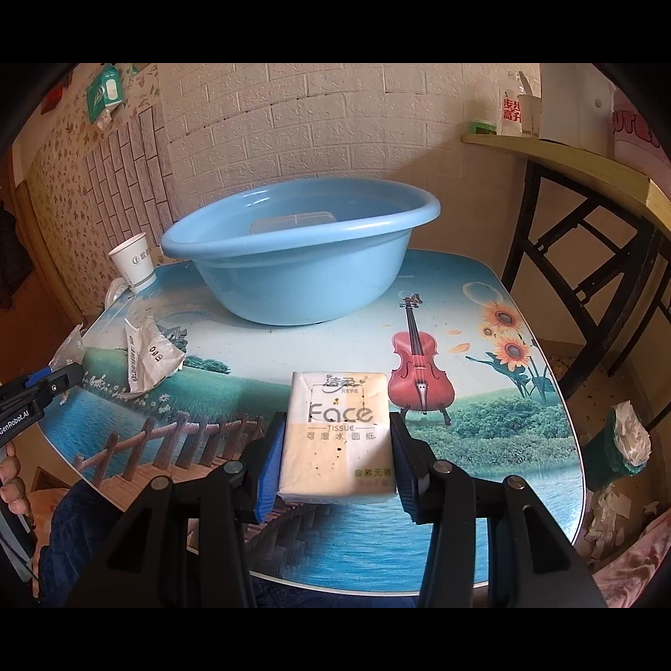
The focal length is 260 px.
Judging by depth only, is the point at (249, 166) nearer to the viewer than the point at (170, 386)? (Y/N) N
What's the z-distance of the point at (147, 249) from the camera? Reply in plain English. About 30.3 cm from the camera.
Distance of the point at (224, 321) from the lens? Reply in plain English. 22.8 cm.
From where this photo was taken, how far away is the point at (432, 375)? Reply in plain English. Looks like 16.9 cm.
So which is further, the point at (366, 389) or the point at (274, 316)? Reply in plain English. The point at (274, 316), I'd say.
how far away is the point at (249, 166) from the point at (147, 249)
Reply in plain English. Close to 45.7 cm.
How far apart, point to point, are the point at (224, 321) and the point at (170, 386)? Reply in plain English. Close to 8.2 cm.
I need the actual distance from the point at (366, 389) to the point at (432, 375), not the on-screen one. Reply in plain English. approx 7.5 cm
